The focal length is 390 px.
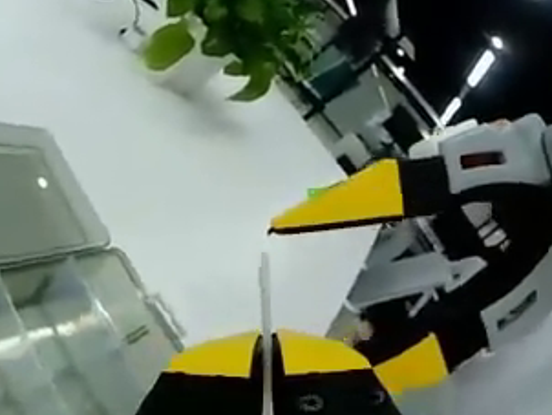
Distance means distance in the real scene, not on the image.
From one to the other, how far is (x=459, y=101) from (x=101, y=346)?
19.540ft

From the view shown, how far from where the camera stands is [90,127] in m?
0.38

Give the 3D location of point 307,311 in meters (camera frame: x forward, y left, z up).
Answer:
(0.542, -0.046, -0.151)

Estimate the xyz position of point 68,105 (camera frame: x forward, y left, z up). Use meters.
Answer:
(0.365, 0.226, 0.107)

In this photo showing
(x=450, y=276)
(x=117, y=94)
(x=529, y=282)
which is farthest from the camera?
(x=450, y=276)

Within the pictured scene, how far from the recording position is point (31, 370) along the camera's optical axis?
17.9 centimetres

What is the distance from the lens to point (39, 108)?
12.55 inches

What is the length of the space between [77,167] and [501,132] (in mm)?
339

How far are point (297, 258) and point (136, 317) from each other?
1.355 feet

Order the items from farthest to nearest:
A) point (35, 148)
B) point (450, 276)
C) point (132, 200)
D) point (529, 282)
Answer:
point (450, 276) → point (132, 200) → point (35, 148) → point (529, 282)

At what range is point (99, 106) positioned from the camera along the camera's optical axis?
1.378 feet

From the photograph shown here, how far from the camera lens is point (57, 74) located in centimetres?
37.6

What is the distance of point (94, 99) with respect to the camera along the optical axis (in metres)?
0.42

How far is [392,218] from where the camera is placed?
0.13 m

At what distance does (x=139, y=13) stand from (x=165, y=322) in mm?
747

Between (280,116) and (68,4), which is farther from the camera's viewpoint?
(280,116)

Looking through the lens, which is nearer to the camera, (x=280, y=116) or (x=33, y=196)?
(x=33, y=196)

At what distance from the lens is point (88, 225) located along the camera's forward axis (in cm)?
25.5

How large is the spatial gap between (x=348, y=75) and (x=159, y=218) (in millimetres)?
1796

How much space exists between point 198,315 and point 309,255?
374 mm

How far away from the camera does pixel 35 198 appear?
23.4cm

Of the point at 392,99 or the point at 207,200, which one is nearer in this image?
the point at 207,200

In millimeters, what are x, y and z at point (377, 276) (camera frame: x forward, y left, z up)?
(1441, -390, -273)
